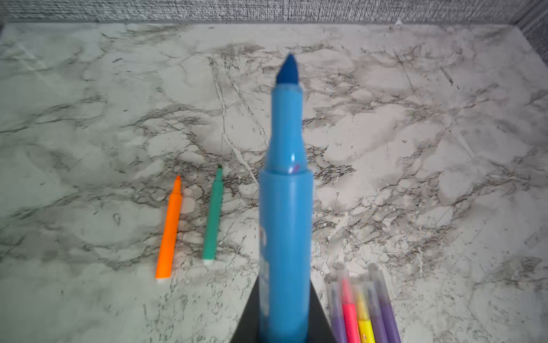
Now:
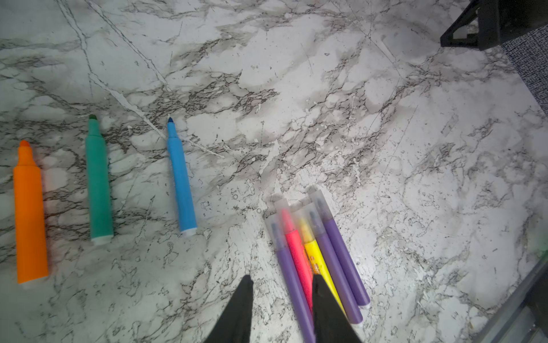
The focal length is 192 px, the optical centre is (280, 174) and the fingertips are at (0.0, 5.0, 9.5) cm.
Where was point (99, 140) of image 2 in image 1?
[220, 184]
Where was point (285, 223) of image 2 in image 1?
[344, 293]
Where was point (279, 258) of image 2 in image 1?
[334, 326]
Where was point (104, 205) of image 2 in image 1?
[214, 236]
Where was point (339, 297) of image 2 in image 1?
out of view
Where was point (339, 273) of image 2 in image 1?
out of view
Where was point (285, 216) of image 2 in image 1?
[345, 286]
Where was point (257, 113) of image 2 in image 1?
[334, 184]
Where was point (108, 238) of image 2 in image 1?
[211, 262]
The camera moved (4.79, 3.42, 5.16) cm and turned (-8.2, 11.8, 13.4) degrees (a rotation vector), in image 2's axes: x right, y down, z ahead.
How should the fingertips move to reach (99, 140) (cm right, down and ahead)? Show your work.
Same point in image 1: (220, 184)
Lens distortion: small
With the camera's turn undone = (220, 184) rotated by (8.2, -11.8, -13.4) degrees = (175, 176)
Parallax in x = 175 - 99 = 76 px
Pixels from centre = 175 - 280 = -105 px
Depth = (focal length * move right - pixels from centre * move ahead) / parallax = (192 * 4.79 - (-105) * 5.16) / 76 = (919.68 - (-541.8)) / 76 = 1461.48 / 76 = 19.2 cm
Right of the camera: about -18.2 cm
Down from the camera: about -3.2 cm
Offset = (right, down, depth) - fingertips = (-18.2, -3.2, 19.2) - (0.0, 5.0, 9.5) = (-18.2, -8.2, 9.7) cm
Between the fingers? no
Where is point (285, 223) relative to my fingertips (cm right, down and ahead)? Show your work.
Same point in image 1: (344, 293)
Lens distortion: small
With the camera's turn undone = (344, 293) rotated by (8.2, -11.8, -13.4) degrees = (319, 242)
Parallax in x = 319 - 285 = 34 px
Pixels from centre = 319 - 280 = 39 px
Depth = (focal length * move right - pixels from centre * move ahead) / parallax = (192 * 4.79 - 39 * 5.16) / 34 = (919.68 - 201.24) / 34 = 718.44 / 34 = 21.1 cm
Right of the camera: about 0.6 cm
Down from the camera: about 5.0 cm
Offset = (right, down, depth) - fingertips = (0.6, 5.0, 21.1) - (0.0, 5.0, 9.5) = (0.6, 0.0, 11.6) cm
Between the fingers? no
